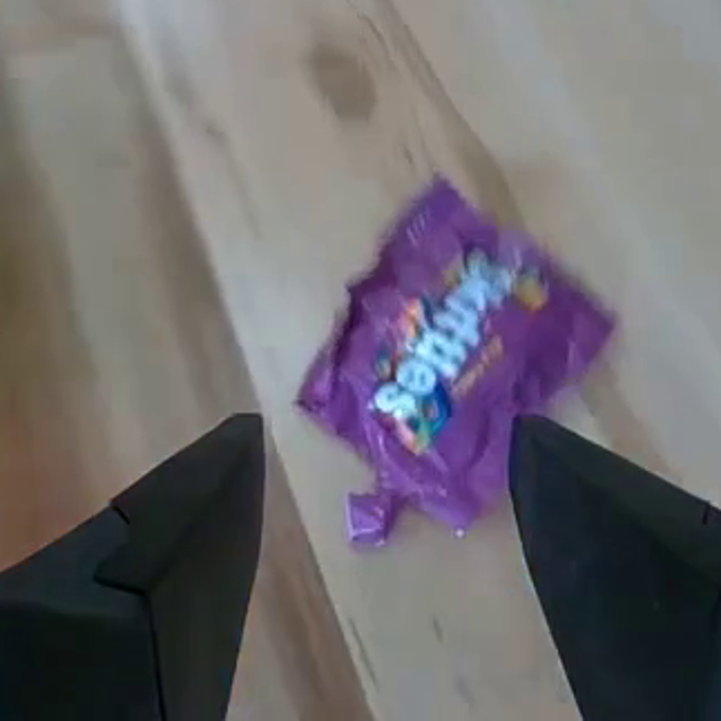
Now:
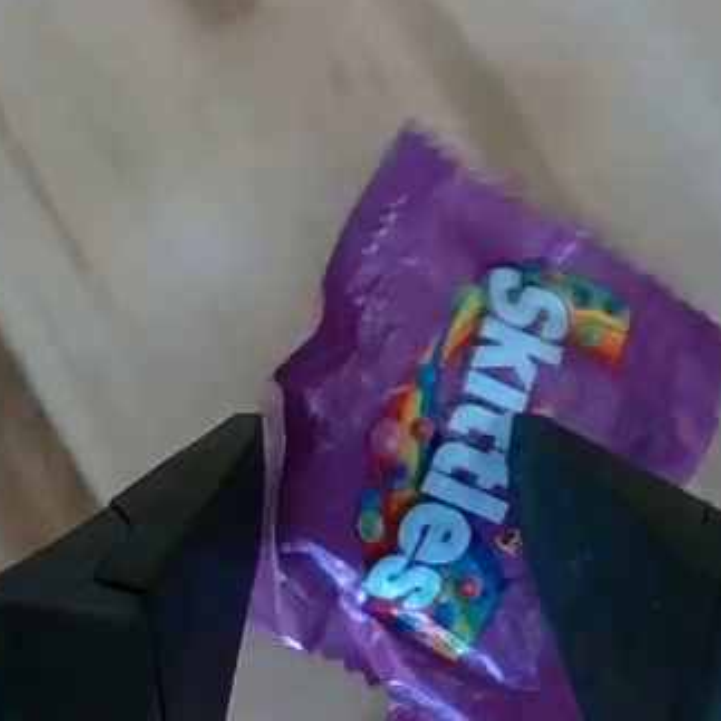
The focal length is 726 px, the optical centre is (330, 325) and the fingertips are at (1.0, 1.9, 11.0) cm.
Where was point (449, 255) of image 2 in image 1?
[451, 243]
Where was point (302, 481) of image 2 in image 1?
[352, 343]
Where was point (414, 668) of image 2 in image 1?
[395, 458]
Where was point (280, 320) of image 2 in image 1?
[356, 268]
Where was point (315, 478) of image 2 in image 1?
[358, 343]
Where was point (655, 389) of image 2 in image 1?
[559, 327]
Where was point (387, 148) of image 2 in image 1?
[426, 183]
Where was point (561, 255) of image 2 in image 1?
[514, 253]
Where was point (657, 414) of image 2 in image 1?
[555, 340]
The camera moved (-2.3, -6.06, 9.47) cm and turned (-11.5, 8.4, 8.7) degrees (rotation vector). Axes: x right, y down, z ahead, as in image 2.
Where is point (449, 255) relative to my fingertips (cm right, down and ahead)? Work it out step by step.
Match in image 1: (451, 243)
Lens distortion: small
Without the rotation = (451, 243) rotated by (11.5, -8.4, -8.7) degrees = (321, 82)
Disparity in y = 82 - 255 = -173 px
Pixels from centre = 82 - 325 = -243 px
Depth = (focal length * move down - pixels from centre * move ahead) / disparity = (726 * (-6.06) - (-243) * 9.47) / (-173) = (-4399.56 - (-2301.21)) / (-173) = -2098.35 / (-173) = 12.1 cm
Right of the camera = (x - centre x) * depth / focal length = (449 - 330) * 12.1 / 726 = 2.0 cm
Down from the camera = (y - centre y) * depth / focal length = (255 - 325) * 12.1 / 726 = -1.2 cm
From the fingertips = (right, down, depth) - fingertips = (2.0, -1.2, 12.1) - (1.0, 1.9, 11.0) = (1.0, -3.1, 1.1) cm
Would closing now pinch that exact spot? no
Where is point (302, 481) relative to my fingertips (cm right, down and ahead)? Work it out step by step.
Match in image 1: (352, 343)
Lens distortion: small
Without the rotation = (352, 343) rotated by (11.5, -8.4, -8.7) degrees = (236, 200)
Disparity in y = 200 - 481 = -281 px
Pixels from centre = 200 - 325 = -125 px
Depth = (focal length * move down - pixels from centre * move ahead) / disparity = (726 * (-6.06) - (-125) * 9.47) / (-281) = (-4399.56 - (-1183.75)) / (-281) = -3215.81 / (-281) = 11.4 cm
Right of the camera = (x - centre x) * depth / focal length = (302 - 330) * 11.4 / 726 = -0.4 cm
Down from the camera = (y - centre y) * depth / focal length = (481 - 325) * 11.4 / 726 = 2.4 cm
From the fingertips = (right, down, depth) - fingertips = (-0.4, 2.4, 11.4) - (1.0, 1.9, 11.0) = (-1.4, 0.5, 0.4) cm
Would closing now pinch that exact spot? yes
